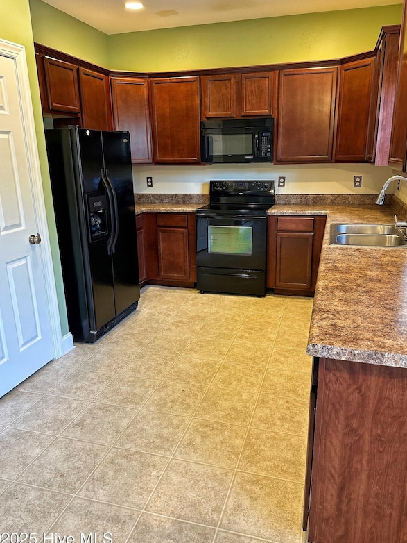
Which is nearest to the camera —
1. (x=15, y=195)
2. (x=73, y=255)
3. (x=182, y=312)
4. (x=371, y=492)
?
(x=371, y=492)

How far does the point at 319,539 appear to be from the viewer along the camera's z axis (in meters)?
1.31

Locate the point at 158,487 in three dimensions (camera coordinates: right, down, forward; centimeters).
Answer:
(-20, 94, 175)

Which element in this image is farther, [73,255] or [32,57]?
[73,255]

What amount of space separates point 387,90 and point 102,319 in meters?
2.73

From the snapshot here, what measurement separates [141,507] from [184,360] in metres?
1.24

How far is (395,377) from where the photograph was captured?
1119 millimetres

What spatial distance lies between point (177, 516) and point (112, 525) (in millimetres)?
253

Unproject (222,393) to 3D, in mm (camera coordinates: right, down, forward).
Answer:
(119, 741, 2434)

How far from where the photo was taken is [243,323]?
3428mm

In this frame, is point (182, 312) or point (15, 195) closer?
point (15, 195)

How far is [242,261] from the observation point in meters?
4.01

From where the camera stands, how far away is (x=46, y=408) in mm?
2346

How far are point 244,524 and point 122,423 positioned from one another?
2.90 ft

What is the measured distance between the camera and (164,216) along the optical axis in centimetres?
420

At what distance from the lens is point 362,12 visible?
363 centimetres

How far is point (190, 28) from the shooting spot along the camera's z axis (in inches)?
161

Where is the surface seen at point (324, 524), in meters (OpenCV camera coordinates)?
(0.39, 0.82, 1.29)

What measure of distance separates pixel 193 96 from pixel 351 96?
1504 millimetres

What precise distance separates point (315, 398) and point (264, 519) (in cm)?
70

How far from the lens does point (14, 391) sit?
8.32 ft

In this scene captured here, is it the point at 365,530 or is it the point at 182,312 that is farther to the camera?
the point at 182,312

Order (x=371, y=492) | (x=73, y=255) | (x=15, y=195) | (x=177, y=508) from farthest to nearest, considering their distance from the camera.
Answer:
(x=73, y=255) > (x=15, y=195) > (x=177, y=508) > (x=371, y=492)
